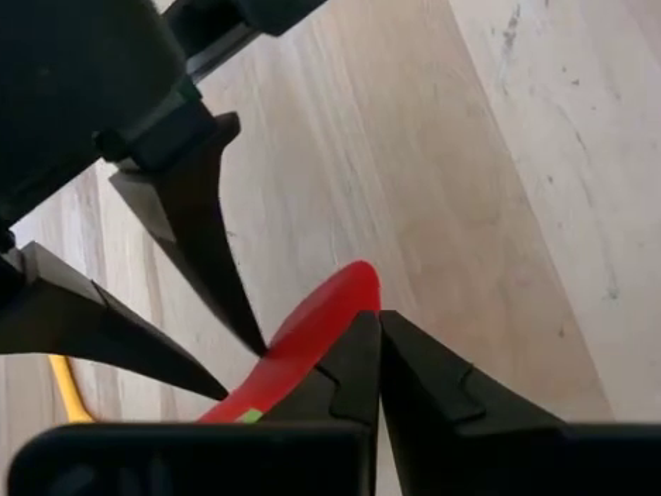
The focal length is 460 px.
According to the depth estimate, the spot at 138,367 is 13 centimeters from the camera.
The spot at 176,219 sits 12 centimeters from the camera.
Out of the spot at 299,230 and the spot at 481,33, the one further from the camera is the spot at 299,230.
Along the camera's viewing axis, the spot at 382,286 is 18 centimeters out.
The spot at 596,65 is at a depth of 14 centimeters.
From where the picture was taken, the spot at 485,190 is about 16 centimeters away.
